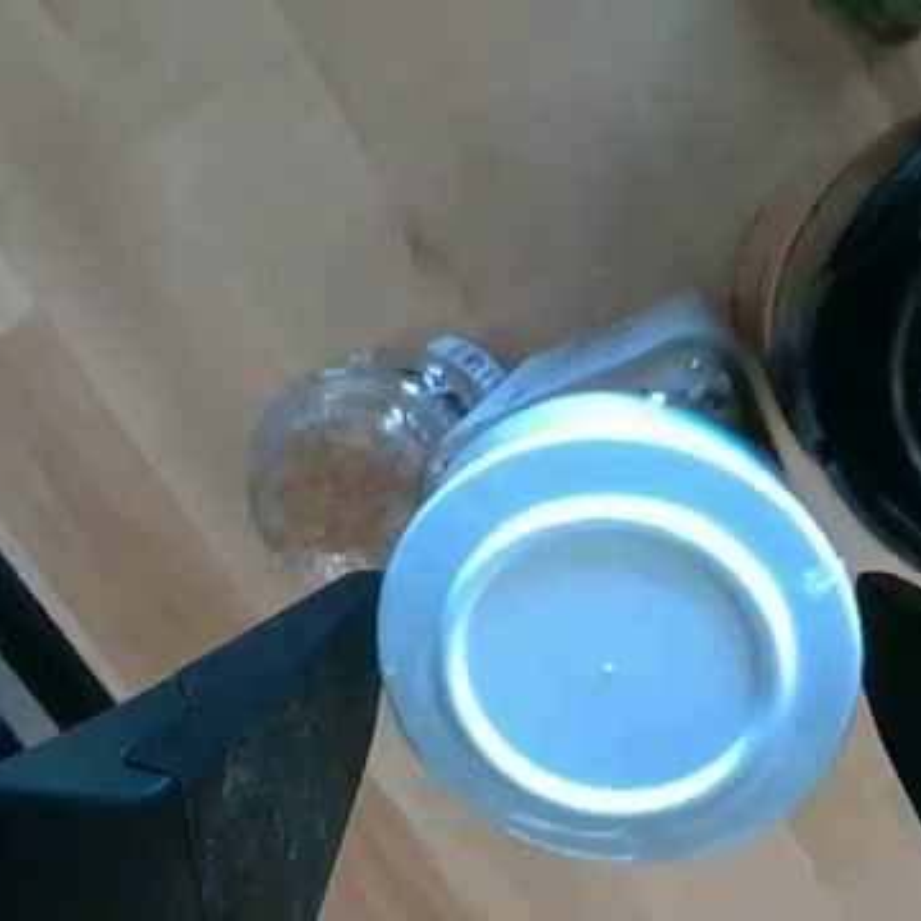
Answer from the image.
depth of the white-lidded jar: 85 mm
the white-lidded jar breadth: 50 mm
